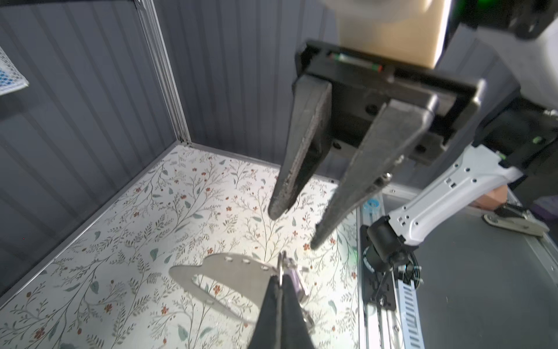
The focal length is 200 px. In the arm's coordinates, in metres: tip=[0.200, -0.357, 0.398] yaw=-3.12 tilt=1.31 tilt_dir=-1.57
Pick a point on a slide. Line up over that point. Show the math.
Slide: at (356, 61)
Spot straight below the gripper: below the image
Offset right in the image ~ 0.041 m
Offset up in the image ~ 0.083 m
Image right, in the arm's axes = (cos(yaw), sin(yaw)) = (cos(-3.12), sin(-3.12)) = (-1.000, -0.022)
Image up, in the arm's axes = (-sin(yaw), cos(yaw)) = (0.022, -1.000)
Move = offset right * image right + offset up * image up = 0.041 * (-1.000, -0.022) + 0.083 * (0.022, -1.000) = (-0.039, -0.084) m
Target = tip + move = (0.200, -0.357) + (-0.039, -0.084) = (0.161, -0.441) m
Length of the move = sqrt((-0.039)**2 + (-0.084)**2) = 0.093 m
Lined up before the move (within 0.02 m)? 0.093 >= 0.02, so no
